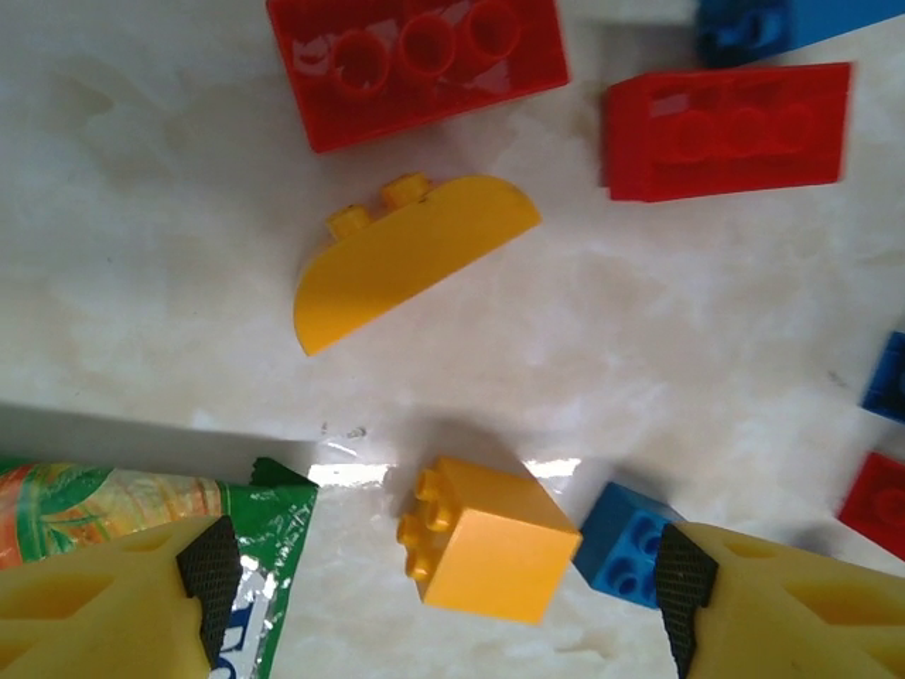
1. From this photo, how wide is the orange-yellow cube?
approx. 52 millimeters
2. What depth would a depth sensor at the camera report for the orange-yellow cube?
approx. 152 millimeters
3. Along the viewing direction, how far away is the half-round orange brick?
approx. 126 millimeters
